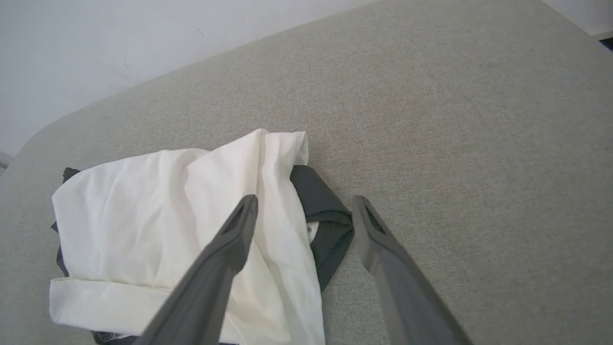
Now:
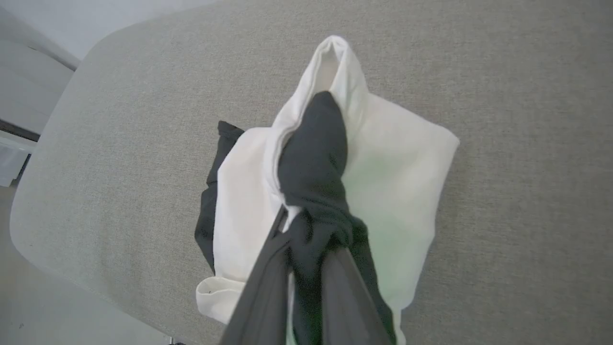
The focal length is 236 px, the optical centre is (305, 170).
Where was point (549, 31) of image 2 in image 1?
[362, 51]
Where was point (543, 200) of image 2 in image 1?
[369, 150]
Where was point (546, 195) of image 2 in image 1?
[370, 147]
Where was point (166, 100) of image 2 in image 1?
[92, 160]
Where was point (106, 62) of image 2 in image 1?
[40, 147]
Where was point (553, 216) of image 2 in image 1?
[378, 158]
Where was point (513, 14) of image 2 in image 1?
[340, 47]
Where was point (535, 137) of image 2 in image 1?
[358, 114]
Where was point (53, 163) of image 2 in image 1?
out of view
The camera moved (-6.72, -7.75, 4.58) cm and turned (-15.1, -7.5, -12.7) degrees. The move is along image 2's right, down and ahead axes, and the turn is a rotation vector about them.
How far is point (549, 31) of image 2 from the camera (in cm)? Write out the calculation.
Match in image 1: (362, 51)
Lens distortion: too large to triangulate
Depth by eye ≈ 19.5 cm
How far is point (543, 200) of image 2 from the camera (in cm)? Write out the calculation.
Match in image 1: (369, 150)
Lens distortion: too large to triangulate
Depth by eye ≈ 15.5 cm
